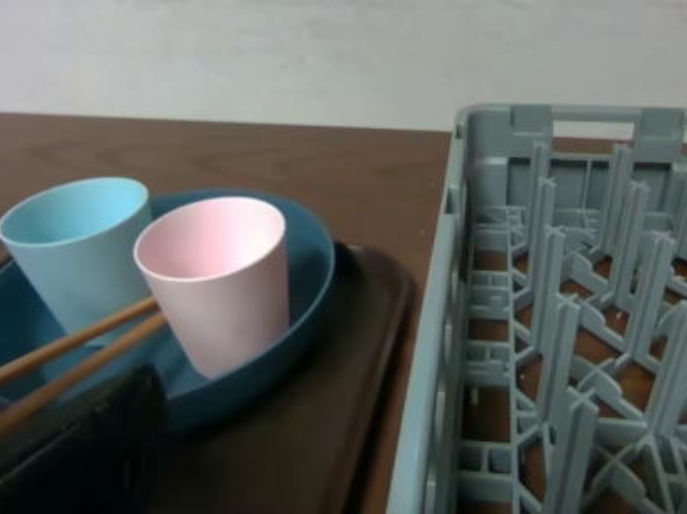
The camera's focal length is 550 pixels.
> Tell me the sideways distance I'd have to cover to line up with the light blue cup at column 49, row 220. Use centimetres. Roughly is fine. Positive means left.
22
> In this image, is the plate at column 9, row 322 less than 40 centimeters from the tips of the fingers? Yes or no?
Yes.
> Given the gripper's current pointing direction, how far ahead of the fingertips is the light blue cup at column 49, row 220? Use centimetres. Roughly is fine.
21
> How far past the fingertips, in the pointing direction, is the pinkish-white cup at column 212, row 246? Use centimetres. Roughly is fine.
20
